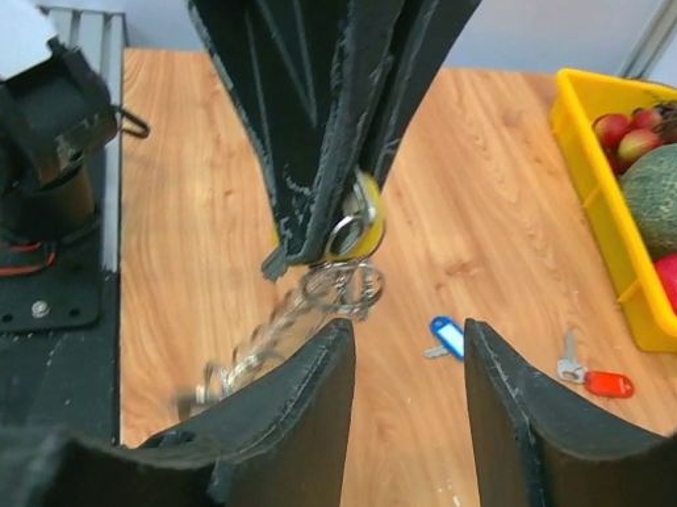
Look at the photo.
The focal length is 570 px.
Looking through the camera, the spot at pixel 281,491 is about 7.5 cm away.
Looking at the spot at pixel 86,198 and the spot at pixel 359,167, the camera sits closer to the spot at pixel 359,167.
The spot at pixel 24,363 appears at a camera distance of 40.1 cm.
